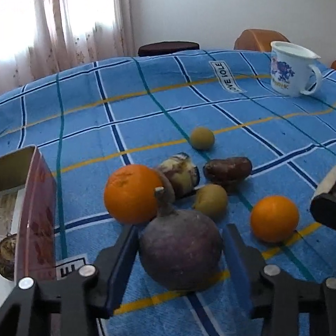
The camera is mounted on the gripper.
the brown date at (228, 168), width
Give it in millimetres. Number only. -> 40
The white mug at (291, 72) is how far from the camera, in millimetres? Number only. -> 329
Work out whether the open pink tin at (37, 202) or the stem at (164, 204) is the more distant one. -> open pink tin
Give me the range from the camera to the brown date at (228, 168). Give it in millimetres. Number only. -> 173
